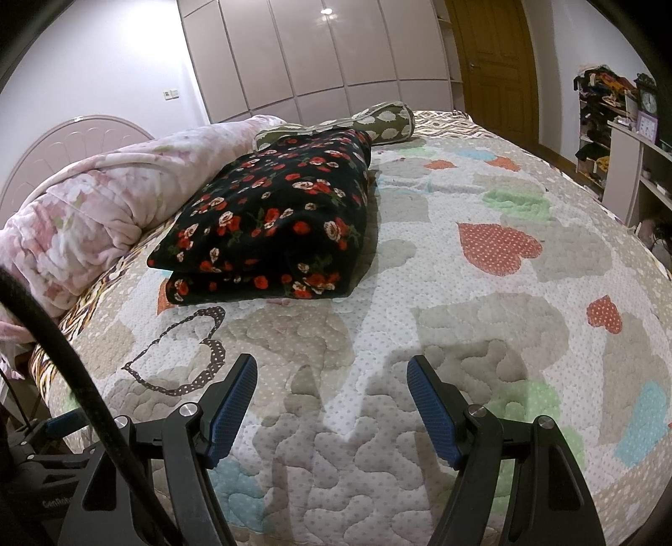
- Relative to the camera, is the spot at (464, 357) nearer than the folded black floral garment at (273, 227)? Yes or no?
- Yes
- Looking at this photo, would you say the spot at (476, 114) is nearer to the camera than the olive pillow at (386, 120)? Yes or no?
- No
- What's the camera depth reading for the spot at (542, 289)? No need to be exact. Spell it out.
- Sixteen centimetres
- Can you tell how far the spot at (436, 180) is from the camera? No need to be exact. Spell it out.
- Thirty-six centimetres
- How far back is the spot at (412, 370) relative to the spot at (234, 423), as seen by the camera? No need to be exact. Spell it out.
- Three centimetres
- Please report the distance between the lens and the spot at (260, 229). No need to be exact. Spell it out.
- Nineteen centimetres
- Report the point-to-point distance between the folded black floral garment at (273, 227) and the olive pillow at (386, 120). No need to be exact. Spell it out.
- Fifty-three centimetres
